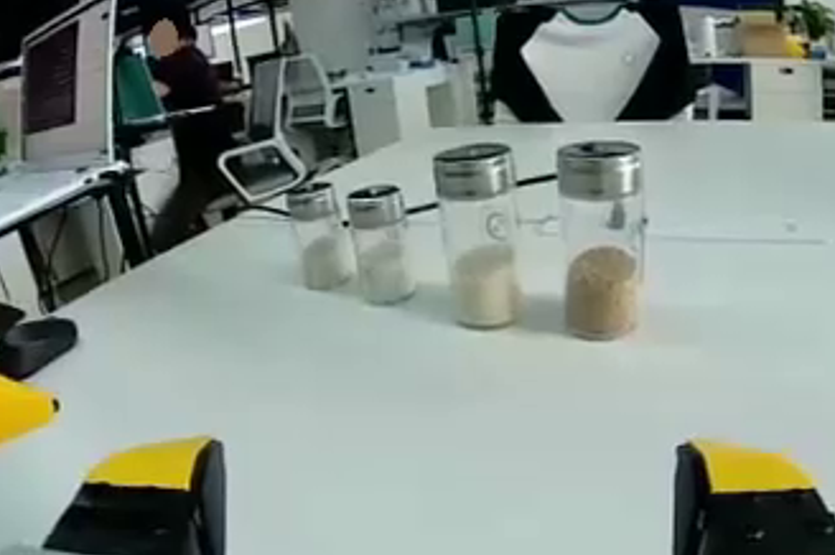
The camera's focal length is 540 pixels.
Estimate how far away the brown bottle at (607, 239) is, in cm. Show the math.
Actual size ≈ 5.0 cm
Edges: (566, 242), (642, 238)
Size in the image = √((642 − 566)² + (242 − 238)²) = 76 px
Depth = focal length × actual size / size in the image = 540 × 5.0 / 76 = 35.5 cm
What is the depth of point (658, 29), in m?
1.11
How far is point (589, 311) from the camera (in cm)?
34.5
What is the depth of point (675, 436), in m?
0.24
